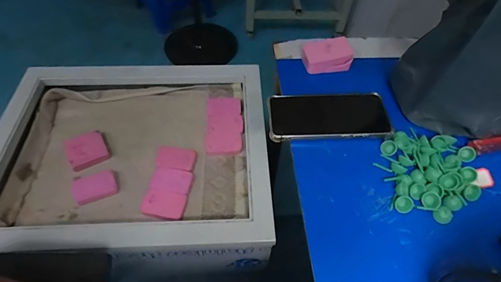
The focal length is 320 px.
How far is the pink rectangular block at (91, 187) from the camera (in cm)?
58.0
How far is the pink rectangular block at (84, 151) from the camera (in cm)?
62.7
